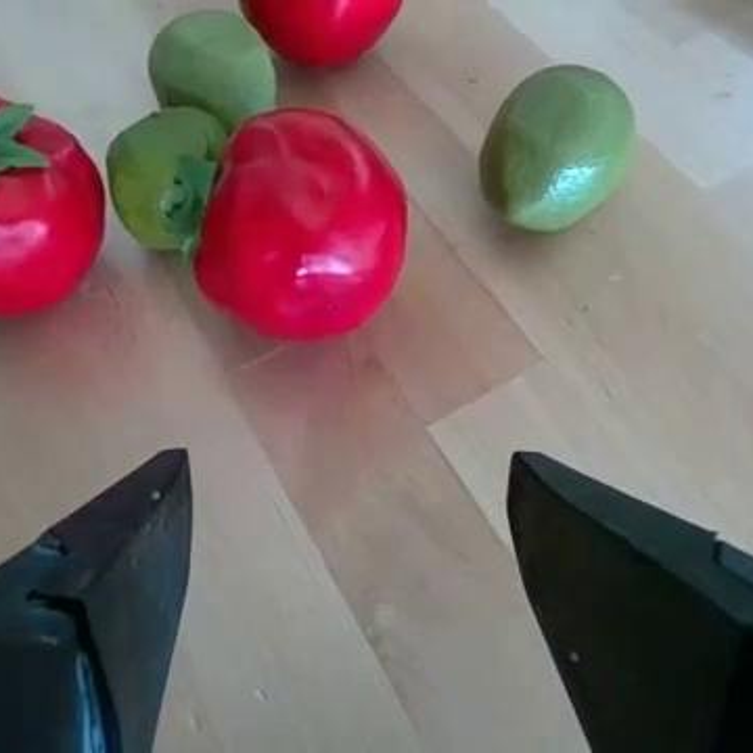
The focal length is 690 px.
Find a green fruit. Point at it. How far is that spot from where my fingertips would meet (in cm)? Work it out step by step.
Where the fingertips would meet: pixel (357, 495), depth ~ 10.9 cm
Green fruit: pixel (557, 149), depth ~ 22.0 cm
Forward = object depth - fingertip depth = 22.0 - 10.9 = 11.1 cm
Right of the fingertips ~ 7.5 cm
Down from the fingertips ~ -9.2 cm
Total distance = sqrt(forward**2 + right**2 + down**2) = sqrt(11.1**2 + 7.5**2 + (-9.2)**2) = 16.3 cm
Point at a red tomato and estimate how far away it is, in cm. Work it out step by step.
Pixel: (302, 239)
Edges: (270, 336), (342, 120)
Size in pixels = sqrt((342 - 270)**2 + (336 - 120)**2) = 228 px
Physical size ~ 6.6 cm
Depth = focal length * physical size / size in pixels = 690 * 6.6 / 228 = 20.0 cm
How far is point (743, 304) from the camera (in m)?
0.23
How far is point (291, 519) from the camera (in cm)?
20.1
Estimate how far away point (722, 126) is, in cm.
26.7
